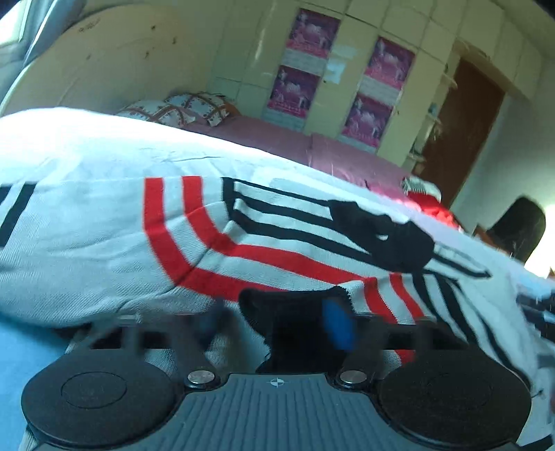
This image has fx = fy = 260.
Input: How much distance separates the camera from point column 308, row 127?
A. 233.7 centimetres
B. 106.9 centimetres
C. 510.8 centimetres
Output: A.
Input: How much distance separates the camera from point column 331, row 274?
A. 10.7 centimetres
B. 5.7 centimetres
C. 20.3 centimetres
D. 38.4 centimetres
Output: C.
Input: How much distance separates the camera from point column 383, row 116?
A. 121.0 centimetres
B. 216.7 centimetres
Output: B.
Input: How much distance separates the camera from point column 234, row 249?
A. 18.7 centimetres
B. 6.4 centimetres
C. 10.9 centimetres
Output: A.
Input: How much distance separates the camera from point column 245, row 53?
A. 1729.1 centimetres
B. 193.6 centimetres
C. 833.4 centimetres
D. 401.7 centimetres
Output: B.
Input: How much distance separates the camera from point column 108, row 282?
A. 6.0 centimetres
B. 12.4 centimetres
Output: B.
